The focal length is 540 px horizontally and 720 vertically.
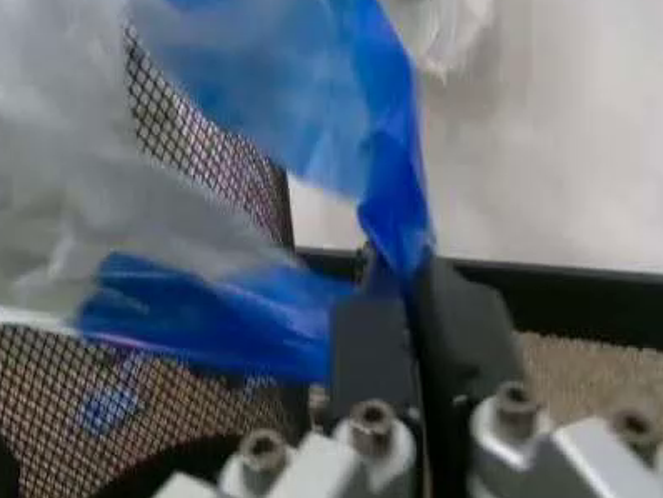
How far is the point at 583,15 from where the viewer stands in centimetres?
40.8

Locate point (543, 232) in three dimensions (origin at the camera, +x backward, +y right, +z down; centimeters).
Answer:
(-46.9, 18.5, -1.1)

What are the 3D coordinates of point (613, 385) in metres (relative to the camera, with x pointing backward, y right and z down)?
(-0.419, 0.223, 0.081)

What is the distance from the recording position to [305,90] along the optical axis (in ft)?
0.494

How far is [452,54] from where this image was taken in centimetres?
38.0

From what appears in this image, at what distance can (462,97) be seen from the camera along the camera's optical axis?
47.2 cm

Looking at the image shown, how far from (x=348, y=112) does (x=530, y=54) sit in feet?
1.111

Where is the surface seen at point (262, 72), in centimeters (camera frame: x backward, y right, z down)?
(-15.0, -1.9, -3.6)

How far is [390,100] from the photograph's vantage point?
142 mm

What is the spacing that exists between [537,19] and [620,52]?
0.065 meters

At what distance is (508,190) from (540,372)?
121 millimetres

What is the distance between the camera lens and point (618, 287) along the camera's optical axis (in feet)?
1.450

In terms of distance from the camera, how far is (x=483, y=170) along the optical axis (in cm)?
48.2

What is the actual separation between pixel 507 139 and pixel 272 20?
1.176ft

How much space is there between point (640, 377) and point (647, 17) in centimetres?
20.5

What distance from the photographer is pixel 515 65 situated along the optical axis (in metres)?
0.442

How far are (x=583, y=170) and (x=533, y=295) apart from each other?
9.4cm

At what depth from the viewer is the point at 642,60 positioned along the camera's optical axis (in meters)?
0.397
